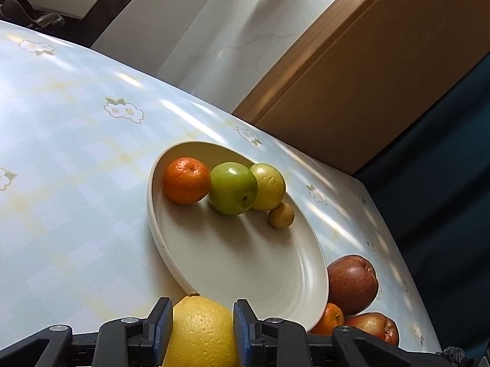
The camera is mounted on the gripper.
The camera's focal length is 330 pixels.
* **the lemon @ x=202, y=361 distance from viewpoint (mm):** 140
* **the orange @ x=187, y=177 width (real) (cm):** 3.9
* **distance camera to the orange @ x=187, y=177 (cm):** 25.2
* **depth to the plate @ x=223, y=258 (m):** 0.268
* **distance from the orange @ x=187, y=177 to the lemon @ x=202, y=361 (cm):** 15.1
